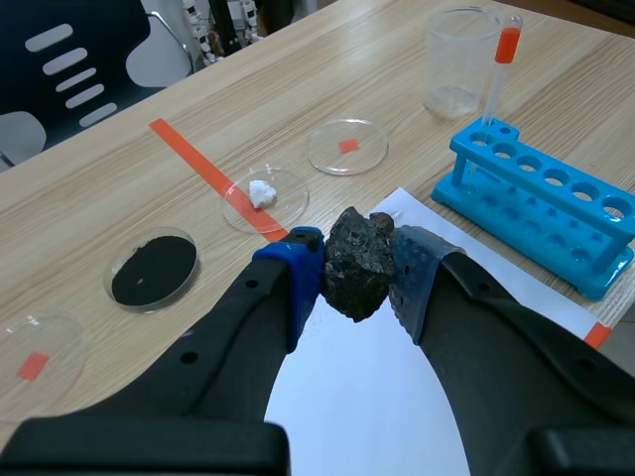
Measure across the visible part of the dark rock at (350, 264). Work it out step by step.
Actual span ≈ 2.1 cm
Edges: (325, 262), (394, 268)
Span in the image = √((394 - 325)² + (268 - 262)²) = 69 px
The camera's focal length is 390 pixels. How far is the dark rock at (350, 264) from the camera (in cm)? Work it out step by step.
Distance from the camera = focal length × actual span / span in the image = 390 × 2.1 / 69 = 11.9 cm
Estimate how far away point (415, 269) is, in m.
0.108
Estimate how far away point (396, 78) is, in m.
0.517
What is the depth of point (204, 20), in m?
1.783
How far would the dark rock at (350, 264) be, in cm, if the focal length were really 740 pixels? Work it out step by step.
Distance from the camera = focal length × actual span / span in the image = 740 × 2.1 / 69 = 22.5 cm
